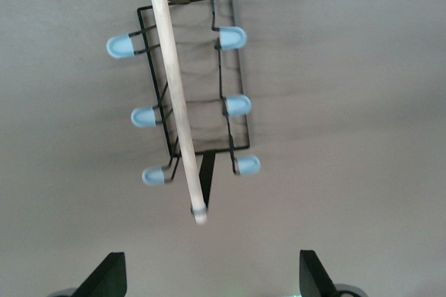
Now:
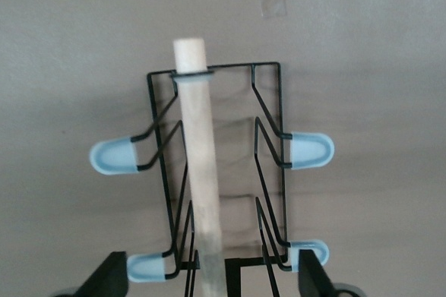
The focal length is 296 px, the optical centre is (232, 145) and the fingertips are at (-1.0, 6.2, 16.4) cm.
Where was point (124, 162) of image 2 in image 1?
[126, 50]
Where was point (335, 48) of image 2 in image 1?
out of view
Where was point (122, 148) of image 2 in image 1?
[124, 41]
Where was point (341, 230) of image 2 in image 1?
[288, 124]
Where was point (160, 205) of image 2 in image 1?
[156, 110]
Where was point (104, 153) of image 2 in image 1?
[114, 44]
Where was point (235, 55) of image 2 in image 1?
out of view
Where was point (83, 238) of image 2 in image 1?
[104, 143]
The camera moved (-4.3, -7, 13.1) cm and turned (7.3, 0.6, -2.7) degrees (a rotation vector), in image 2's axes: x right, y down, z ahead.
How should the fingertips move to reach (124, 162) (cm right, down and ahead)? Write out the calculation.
Same point in image 1: (126, 50)
Lens distortion: small
Corrected for the turn = (126, 50) rotated by (-7.3, -0.6, 2.7) degrees = (130, 85)
Shift in y = 85 - 162 = -77 px
Pixels from centre = 85 - 145 = -60 px
Depth = (focal length · move down - pixels from centre · move ahead) / shift = (296 · (-7) - (-60) · 13.1) / (-77) = (-2072 - (-786)) / (-77) = -1286 / (-77) = 16.7 cm
Right of the camera = (x - centre x) · depth / focal length = (124 - 232) · 16.7 / 296 = -6.1 cm
Down from the camera = (y - centre y) · depth / focal length = (162 - 145) · 16.7 / 296 = 1.0 cm
From the fingertips = (right, down, depth) - fingertips = (-6.1, 1.0, 16.7) - (-1.0, 6.2, 16.4) = (-5.1, -5.2, 0.3) cm
If I closed now, would that point be between the fingertips? no
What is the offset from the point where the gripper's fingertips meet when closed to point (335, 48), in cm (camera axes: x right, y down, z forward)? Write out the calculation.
Same point in image 1: out of view, so can't triangulate
Depth ≈ 29.0 cm
Right of the camera = (x - centre x) · depth / focal length = (335 - 232) · 29.0 / 296 = 10.1 cm
Down from the camera = (y - centre y) · depth / focal length = (48 - 145) · 29.0 / 296 = -9.5 cm
From the fingertips = (right, down, depth) - fingertips = (10.1, -9.5, 29.0) - (-1.0, 6.2, 16.4) = (11.1, -15.7, 12.6) cm
If I closed now, would that point be between the fingertips? no
